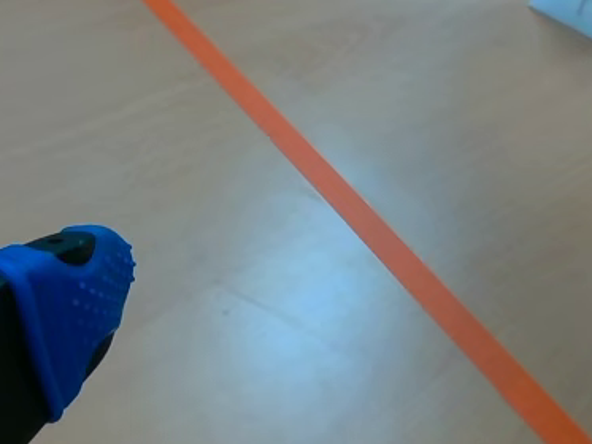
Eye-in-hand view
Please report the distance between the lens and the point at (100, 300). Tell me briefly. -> Approximately 10.2 cm.
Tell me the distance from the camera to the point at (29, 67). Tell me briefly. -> About 45.5 cm.
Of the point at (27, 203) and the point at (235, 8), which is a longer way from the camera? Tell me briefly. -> The point at (235, 8) is the farther one.
